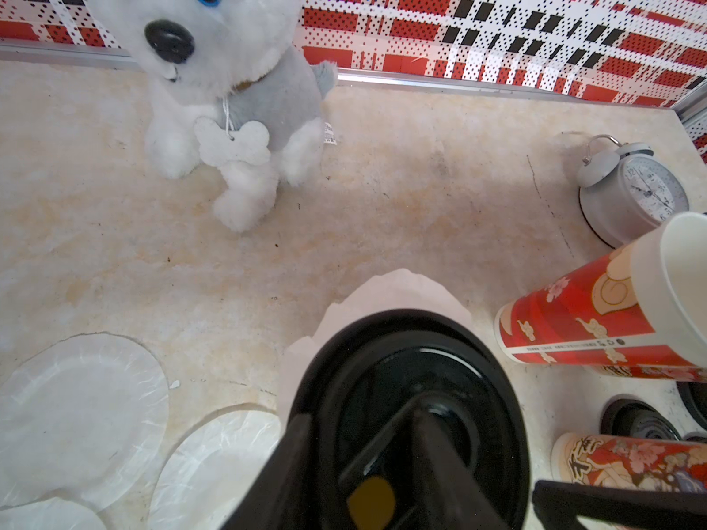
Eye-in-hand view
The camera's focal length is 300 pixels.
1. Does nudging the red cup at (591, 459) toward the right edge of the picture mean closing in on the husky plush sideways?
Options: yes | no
no
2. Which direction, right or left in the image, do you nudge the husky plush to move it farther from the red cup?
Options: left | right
left
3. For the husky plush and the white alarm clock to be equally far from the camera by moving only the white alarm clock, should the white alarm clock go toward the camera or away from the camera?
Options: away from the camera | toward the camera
toward the camera
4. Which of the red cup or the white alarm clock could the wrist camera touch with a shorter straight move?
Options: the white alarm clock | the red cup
the red cup
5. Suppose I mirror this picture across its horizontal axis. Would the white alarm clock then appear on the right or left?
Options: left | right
right
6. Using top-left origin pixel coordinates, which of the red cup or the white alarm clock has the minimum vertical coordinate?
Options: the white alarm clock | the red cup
the white alarm clock
